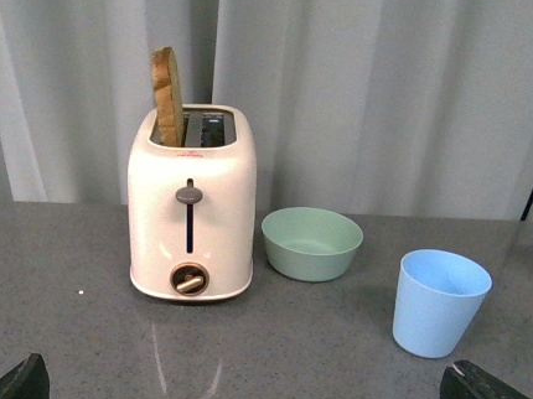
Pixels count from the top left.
With the photo rotated by two full turns, is the cup to the left or right of the toaster?
Right
If the arm swaps the places of the toaster and the cup, which way does the cup travel in the image, right or left?
Left
If a loop walks image rows from top to bottom, which of the toaster or the cup does it hit first?
The toaster
